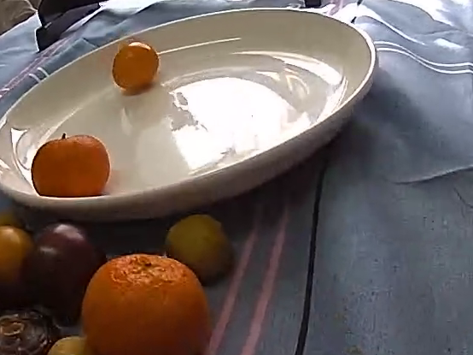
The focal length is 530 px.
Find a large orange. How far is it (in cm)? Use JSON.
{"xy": [146, 311], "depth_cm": 17.3}
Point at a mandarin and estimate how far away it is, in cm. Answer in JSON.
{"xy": [70, 163], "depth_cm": 26.7}
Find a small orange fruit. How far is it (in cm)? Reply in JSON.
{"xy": [135, 66], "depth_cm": 38.1}
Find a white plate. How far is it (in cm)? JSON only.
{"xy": [301, 68], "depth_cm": 34.8}
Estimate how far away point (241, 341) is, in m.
0.197
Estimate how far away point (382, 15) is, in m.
0.435
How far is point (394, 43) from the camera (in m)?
0.368
